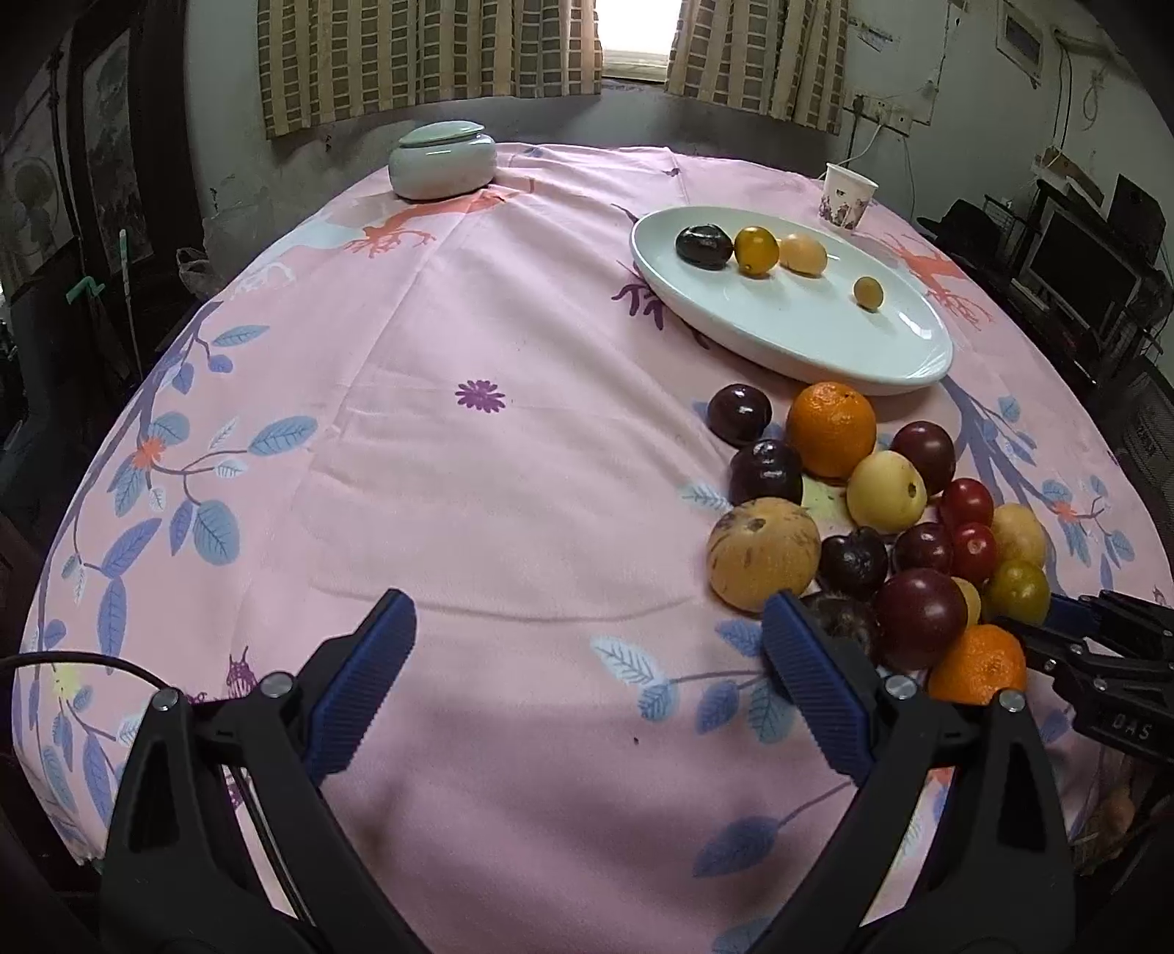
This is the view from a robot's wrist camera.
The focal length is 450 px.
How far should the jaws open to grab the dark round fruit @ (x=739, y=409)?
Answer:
About 2.9 centimetres.
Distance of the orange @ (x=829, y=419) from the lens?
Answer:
About 18.2 centimetres.
